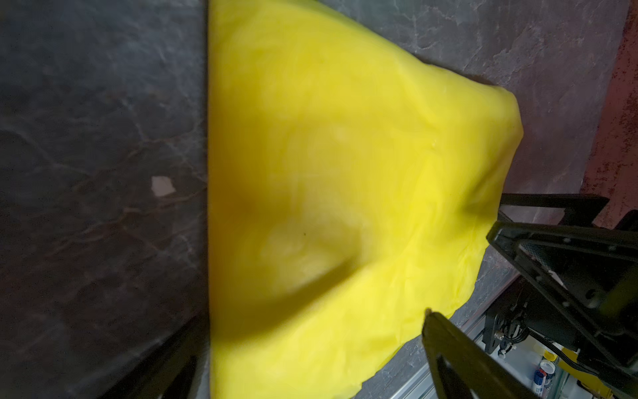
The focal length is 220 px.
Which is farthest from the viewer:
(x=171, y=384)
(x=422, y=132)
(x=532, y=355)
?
(x=532, y=355)

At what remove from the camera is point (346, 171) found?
0.106 m

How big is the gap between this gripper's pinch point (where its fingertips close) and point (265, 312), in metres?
0.023

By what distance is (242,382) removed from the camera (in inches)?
3.94

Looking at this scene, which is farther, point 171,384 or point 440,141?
point 440,141

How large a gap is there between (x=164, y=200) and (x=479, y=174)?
20.4cm

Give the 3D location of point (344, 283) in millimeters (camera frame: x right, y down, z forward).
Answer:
(15, 43, 119)

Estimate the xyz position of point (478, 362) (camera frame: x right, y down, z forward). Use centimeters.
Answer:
(4.8, 4.6, 6.6)

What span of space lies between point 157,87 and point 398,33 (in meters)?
0.117

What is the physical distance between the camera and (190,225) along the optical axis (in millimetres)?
87

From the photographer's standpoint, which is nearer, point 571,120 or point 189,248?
point 189,248

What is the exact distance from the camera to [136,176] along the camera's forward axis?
0.245ft

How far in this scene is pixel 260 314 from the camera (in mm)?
97

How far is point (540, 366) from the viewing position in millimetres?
574

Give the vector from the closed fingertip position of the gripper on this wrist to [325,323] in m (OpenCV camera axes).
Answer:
(0.005, 0.012, 0.022)

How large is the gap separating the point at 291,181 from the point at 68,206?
71 mm

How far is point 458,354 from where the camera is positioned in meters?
0.072

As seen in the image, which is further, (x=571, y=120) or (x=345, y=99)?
(x=571, y=120)

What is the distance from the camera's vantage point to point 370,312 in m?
0.136

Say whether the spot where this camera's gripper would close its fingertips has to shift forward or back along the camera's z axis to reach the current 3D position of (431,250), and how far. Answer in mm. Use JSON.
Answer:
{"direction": "forward", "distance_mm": 63}

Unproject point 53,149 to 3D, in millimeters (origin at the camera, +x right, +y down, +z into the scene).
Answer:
(-75, -13, 64)

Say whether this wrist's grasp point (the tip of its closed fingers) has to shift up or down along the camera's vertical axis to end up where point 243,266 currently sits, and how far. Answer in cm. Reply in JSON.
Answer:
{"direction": "up", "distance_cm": 2.4}

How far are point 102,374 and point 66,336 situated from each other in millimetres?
20

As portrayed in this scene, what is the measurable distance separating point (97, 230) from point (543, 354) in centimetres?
91.2

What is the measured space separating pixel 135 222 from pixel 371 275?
113mm

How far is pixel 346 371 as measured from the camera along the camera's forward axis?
137mm

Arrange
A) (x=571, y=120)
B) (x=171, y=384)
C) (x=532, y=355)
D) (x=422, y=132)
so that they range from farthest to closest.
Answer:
(x=532, y=355) → (x=571, y=120) → (x=422, y=132) → (x=171, y=384)
